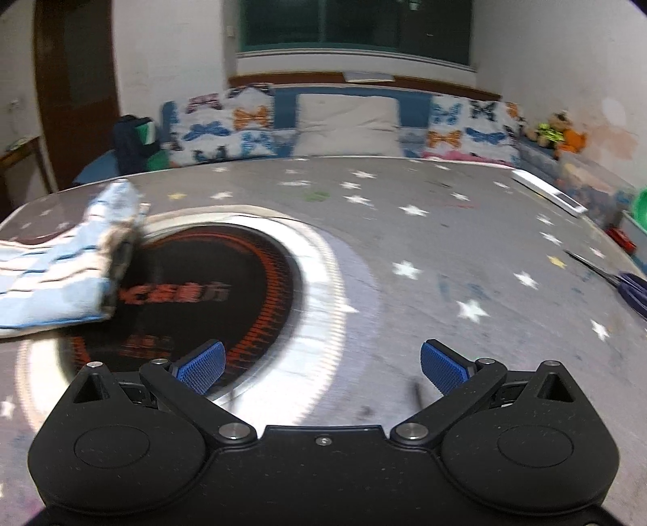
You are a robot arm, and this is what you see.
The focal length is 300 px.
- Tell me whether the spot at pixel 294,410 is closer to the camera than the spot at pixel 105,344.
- Yes.
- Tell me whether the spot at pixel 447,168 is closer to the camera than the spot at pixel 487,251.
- No.
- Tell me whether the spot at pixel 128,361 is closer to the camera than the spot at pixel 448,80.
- Yes.
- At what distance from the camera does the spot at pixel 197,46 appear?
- ~140.3cm.
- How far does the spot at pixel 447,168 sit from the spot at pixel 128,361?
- ~54.7cm.
